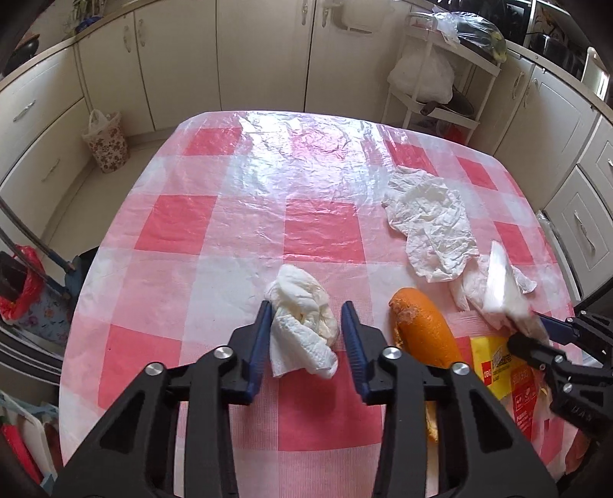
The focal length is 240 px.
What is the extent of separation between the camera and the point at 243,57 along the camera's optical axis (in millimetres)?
677

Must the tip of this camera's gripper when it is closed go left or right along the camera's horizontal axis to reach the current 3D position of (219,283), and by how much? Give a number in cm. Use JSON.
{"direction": "left", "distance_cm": 5.0}

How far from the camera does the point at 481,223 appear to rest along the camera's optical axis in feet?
0.62

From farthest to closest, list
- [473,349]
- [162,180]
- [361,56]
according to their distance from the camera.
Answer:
[361,56] → [162,180] → [473,349]

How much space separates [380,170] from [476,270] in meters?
0.13

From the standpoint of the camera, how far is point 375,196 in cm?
18.9

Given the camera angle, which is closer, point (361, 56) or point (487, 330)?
point (487, 330)

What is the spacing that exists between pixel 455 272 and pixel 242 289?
0.466 ft

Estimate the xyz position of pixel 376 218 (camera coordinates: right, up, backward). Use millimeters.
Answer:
(55, 23, -174)

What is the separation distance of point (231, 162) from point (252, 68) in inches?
33.17

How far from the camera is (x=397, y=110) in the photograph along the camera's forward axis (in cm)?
78.7

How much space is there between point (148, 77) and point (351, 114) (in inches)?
36.96

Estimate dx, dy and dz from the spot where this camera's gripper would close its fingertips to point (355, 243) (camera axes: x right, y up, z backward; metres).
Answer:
(0.035, 0.039, -0.029)

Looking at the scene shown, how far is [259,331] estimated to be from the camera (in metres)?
0.09

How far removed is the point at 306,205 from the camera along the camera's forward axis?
175 mm

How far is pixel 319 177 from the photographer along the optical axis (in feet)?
0.64

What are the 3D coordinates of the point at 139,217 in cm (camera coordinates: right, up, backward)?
(-13.2, 2.5, -15.3)

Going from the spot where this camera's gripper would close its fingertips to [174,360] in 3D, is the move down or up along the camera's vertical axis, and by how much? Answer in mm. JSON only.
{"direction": "down", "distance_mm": 26}

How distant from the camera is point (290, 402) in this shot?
100mm

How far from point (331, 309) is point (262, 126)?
0.695 feet

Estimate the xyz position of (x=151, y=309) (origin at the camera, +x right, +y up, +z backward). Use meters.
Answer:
(-0.092, -0.036, -0.117)

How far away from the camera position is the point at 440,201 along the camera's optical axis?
0.592 ft

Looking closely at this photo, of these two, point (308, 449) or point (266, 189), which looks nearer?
point (308, 449)

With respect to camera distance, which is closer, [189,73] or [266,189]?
[266,189]

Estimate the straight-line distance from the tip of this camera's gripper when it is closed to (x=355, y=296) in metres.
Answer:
0.03

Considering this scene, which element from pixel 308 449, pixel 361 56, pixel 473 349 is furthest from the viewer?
pixel 361 56

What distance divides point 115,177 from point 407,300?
1205 millimetres
